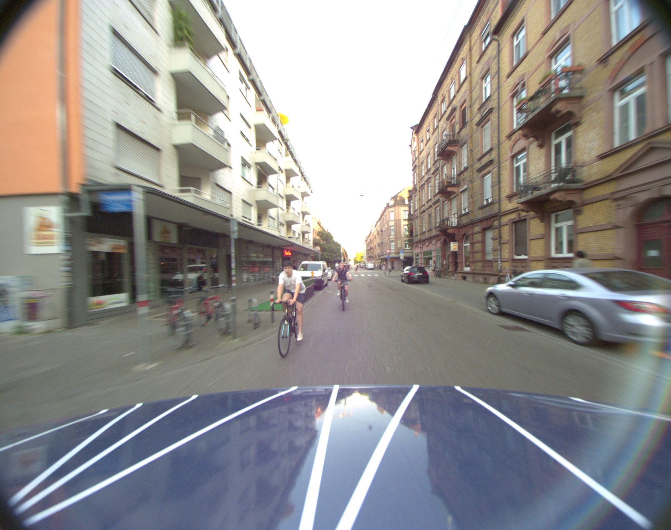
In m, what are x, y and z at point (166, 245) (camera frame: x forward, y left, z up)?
(9.27, 6.72, 0.88)

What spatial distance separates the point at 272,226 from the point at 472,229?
16131 millimetres

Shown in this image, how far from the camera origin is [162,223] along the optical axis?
8.93m

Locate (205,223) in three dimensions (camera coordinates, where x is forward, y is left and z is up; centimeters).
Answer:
(987, 550, 184)

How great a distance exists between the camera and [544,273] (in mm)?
11178

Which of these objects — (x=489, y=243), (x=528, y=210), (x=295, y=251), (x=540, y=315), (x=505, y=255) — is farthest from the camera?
(x=295, y=251)

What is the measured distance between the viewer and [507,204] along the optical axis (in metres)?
13.8

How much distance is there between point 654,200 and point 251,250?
61.6 ft

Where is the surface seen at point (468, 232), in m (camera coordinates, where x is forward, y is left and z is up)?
(18.06, -10.07, 2.72)

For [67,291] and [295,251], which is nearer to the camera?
[67,291]

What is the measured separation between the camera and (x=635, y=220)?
766cm

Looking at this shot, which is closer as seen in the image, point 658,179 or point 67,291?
point 67,291

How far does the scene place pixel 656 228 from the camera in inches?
284

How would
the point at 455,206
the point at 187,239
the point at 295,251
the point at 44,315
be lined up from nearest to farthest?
the point at 44,315
the point at 187,239
the point at 455,206
the point at 295,251

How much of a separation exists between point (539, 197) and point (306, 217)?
94.4ft

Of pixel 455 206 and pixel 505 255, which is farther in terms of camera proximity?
pixel 455 206

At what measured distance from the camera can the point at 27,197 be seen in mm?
5957

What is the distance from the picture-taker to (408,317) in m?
7.71

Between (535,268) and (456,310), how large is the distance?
6159 mm

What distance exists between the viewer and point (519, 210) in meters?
12.7

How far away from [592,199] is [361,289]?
11.6 m

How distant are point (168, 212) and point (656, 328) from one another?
11.5 m

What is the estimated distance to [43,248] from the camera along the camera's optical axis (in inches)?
237
